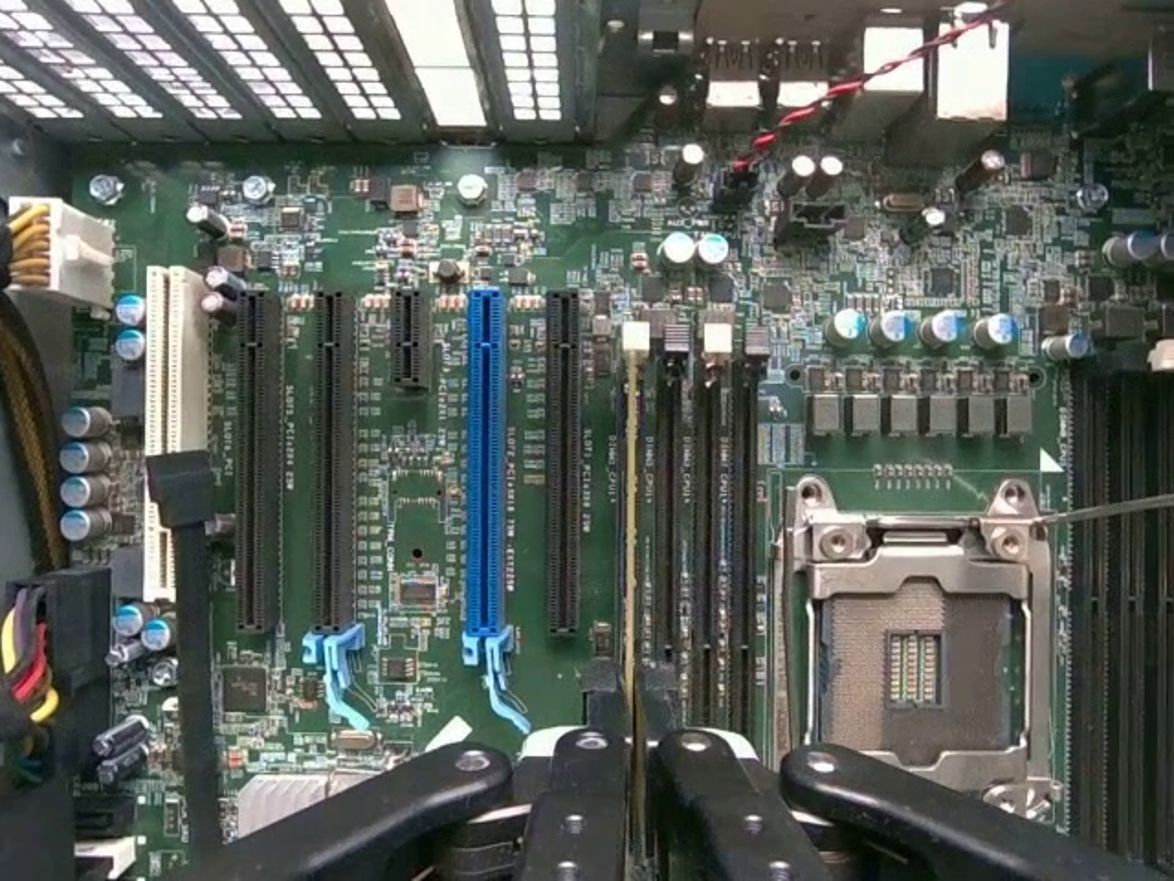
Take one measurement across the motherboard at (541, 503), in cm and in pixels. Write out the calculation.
Actual size: about 26.9 cm
Opposite edges: (82, 512), (1069, 493)
Size in pixels = sqrt((1069 - 82)^2 + (512 - 493)^2) = 987 px
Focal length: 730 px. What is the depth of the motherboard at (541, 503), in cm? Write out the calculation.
Distance = focal length * actual size / size in pixels = 730 * 26.9 / 987 = 19.9 cm
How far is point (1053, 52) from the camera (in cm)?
18.3
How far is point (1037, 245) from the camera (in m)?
0.199
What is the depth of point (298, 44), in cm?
15.2
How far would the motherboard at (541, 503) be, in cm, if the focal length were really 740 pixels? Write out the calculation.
Distance = focal length * actual size / size in pixels = 740 * 26.9 / 987 = 20.2 cm
